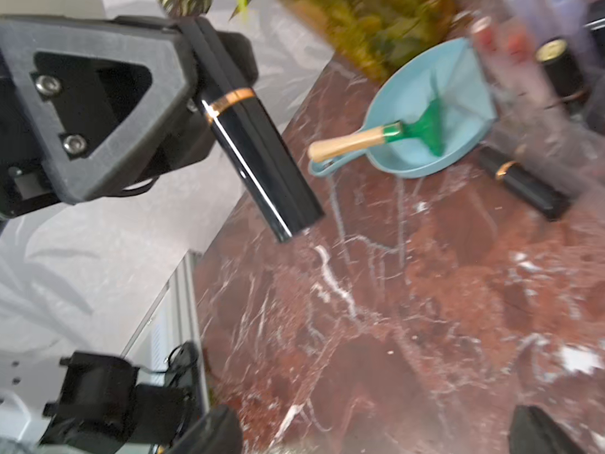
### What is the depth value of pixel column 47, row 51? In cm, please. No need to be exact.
About 15 cm.

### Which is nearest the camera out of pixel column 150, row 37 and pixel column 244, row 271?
Pixel column 150, row 37.

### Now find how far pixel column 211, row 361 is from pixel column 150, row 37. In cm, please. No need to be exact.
About 48 cm.

